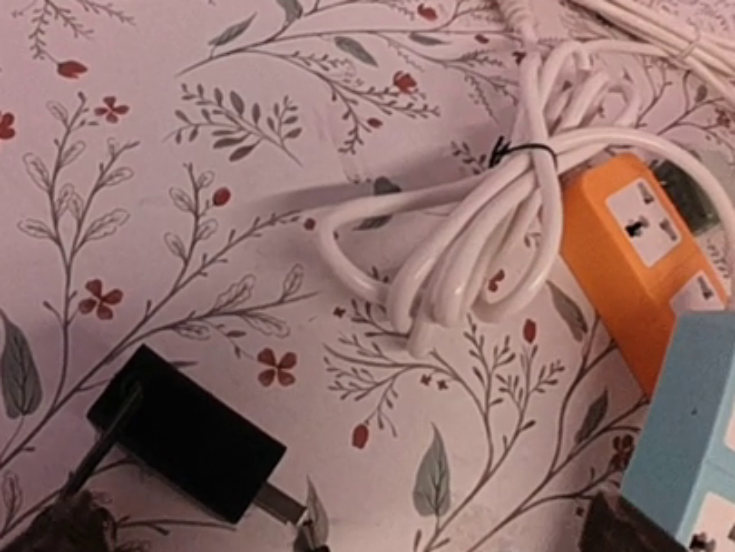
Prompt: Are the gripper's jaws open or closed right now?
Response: The gripper looks open, with its two dark tips apart at the bottom corners of the view.

Prompt: How much is the distance from the floral worktop @ x=39, y=68 to the spot @ x=195, y=449? Use centimetres. Answer in JSON.
Response: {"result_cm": 15.8}

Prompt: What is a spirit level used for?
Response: It is used to check whether a surface is perfectly horizontal or vertical.

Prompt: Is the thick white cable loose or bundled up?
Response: Bundled up with a black tie

Prompt: Tell me whether the spot at x=728, y=48 is closer to the camera than the spot at x=284, y=182. Answer in JSON.
Response: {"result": false}

Prompt: What depth does the camera see the spot @ x=195, y=449 at? Use centimetres. Answer in JSON.
Response: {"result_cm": 16.8}

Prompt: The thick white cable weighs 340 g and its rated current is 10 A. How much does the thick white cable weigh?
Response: 340 g

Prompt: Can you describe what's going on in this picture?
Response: A pale surface with a pattern of leafy stems and red flowers holds several electrical items. A bundled white cable lies near an orange power strip and a light blue block with white panels, and a black box-shaped object sits at the lower left. Dark tips, likely the gripper's, show at the bottom edge.

